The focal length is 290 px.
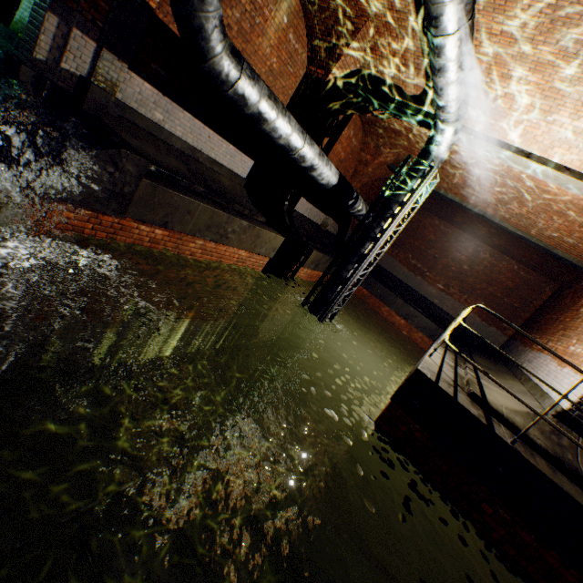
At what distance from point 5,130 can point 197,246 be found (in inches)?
132

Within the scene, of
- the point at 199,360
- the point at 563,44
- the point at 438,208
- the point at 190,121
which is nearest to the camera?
the point at 563,44

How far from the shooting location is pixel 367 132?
447 inches

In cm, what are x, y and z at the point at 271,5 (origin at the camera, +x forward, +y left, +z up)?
(642, 45, 629)

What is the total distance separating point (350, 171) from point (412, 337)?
26.8 feet

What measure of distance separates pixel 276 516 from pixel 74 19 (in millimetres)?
9410

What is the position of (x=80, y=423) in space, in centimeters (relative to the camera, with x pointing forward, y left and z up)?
(573, 414, -259)

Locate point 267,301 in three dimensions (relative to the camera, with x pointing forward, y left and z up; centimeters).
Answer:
(998, 83, -33)

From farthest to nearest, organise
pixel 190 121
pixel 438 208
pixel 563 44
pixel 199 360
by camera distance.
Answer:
pixel 438 208
pixel 199 360
pixel 190 121
pixel 563 44

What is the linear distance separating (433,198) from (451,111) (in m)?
9.31

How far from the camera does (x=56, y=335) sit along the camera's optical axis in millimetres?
5223

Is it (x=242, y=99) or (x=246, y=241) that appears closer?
(x=242, y=99)

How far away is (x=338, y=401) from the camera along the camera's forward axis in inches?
498

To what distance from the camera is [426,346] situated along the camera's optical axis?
13.6 m

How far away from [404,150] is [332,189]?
5018 mm

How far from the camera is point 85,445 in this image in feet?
18.3

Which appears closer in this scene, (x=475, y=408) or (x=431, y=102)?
(x=475, y=408)

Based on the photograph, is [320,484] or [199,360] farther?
[199,360]

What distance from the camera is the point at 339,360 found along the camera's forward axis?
50.6 ft

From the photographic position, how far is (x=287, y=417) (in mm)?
9977

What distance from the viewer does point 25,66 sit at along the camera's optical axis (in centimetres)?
453

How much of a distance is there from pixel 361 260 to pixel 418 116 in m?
3.77

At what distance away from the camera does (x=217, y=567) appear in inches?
200
